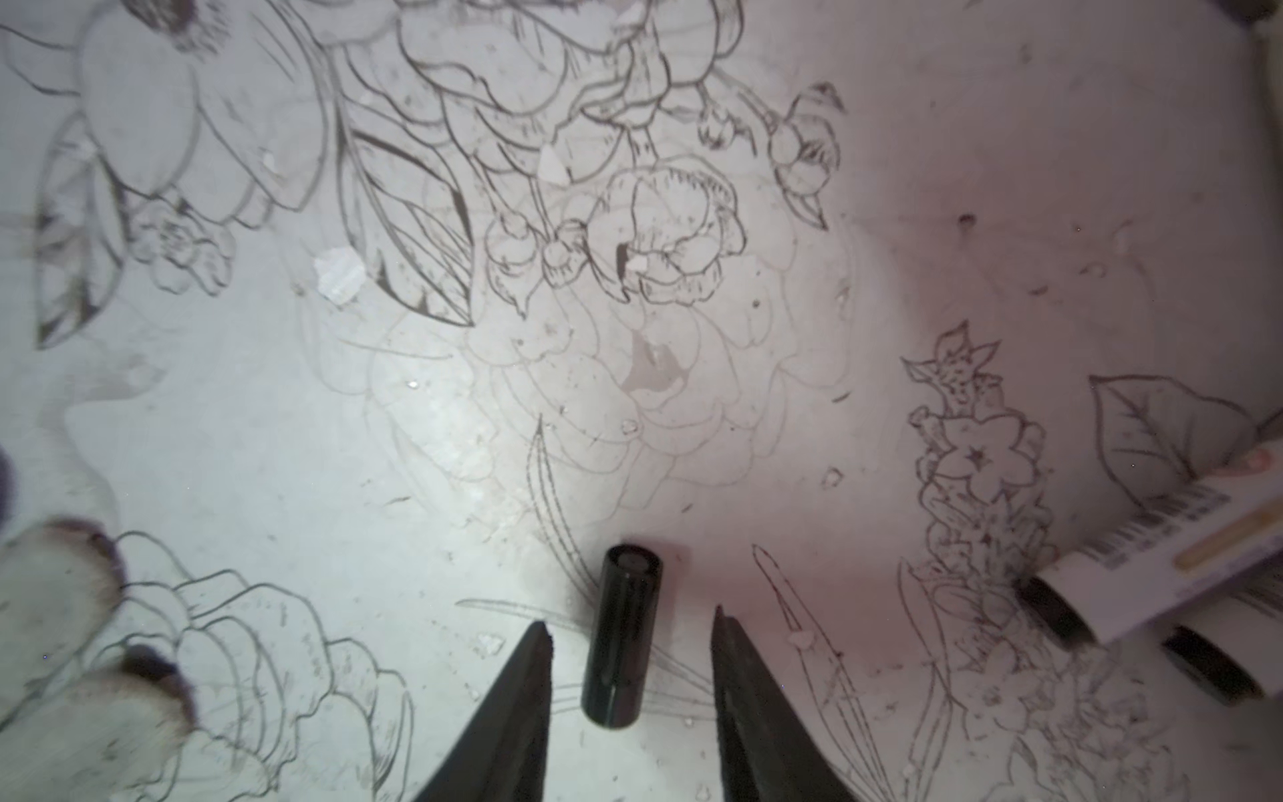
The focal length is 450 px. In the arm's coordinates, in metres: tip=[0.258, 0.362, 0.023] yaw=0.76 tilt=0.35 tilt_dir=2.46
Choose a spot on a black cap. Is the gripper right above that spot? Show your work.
Black cap: at (620, 635)
Where the gripper would land: (633, 643)
Gap right in the image ≈ -0.003 m
Gap up in the image ≈ 0.001 m
Image right, in the arm's axes = (cos(yaw), sin(yaw)) = (cos(0.76), sin(0.76)) = (0.725, 0.689)
Image up, in the arm's axes = (-sin(yaw), cos(yaw)) = (-0.689, 0.725)
Move = gap right × image right + gap up × image up = -0.003 × (0.725, 0.689) + 0.001 × (-0.689, 0.725) = (-0.003, -0.001) m
Goal = tip + move = (0.258, 0.362) + (-0.003, -0.001) = (0.255, 0.361) m
Length of the move = √((-0.003)² + (-0.001)²) = 0.003 m
Lined up (within 0.02 m)? 0.003 < 0.02, so yes
